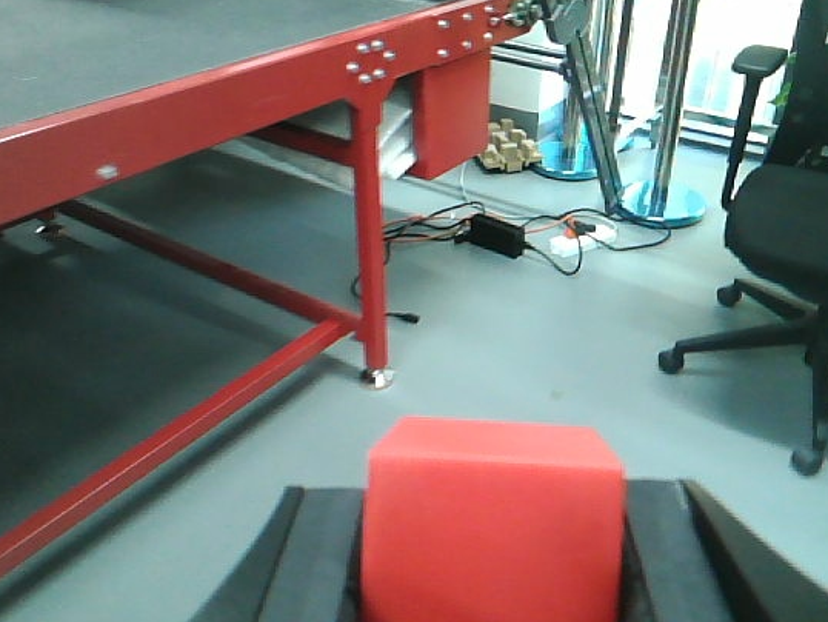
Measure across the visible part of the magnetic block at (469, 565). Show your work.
True span ≈ 3.2 cm
Endpoints: (361, 559), (619, 575)
Span in pixels = √((619 − 361)² + (575 − 559)²) = 258 px
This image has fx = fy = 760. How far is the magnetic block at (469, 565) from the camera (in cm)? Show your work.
Distance from the camera = focal length × true span ÷ span in pixels = 760 × 3.2 ÷ 258 = 9.4 cm
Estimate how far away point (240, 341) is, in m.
1.81
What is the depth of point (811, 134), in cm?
170.8
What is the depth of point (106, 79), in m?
1.07
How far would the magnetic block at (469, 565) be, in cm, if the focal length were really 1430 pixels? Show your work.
Distance from the camera = focal length × true span ÷ span in pixels = 1430 × 3.2 ÷ 258 = 17.7 cm
